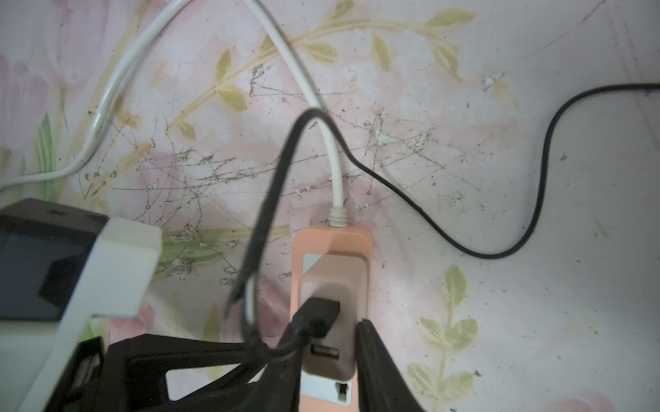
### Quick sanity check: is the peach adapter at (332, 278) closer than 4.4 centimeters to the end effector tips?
yes

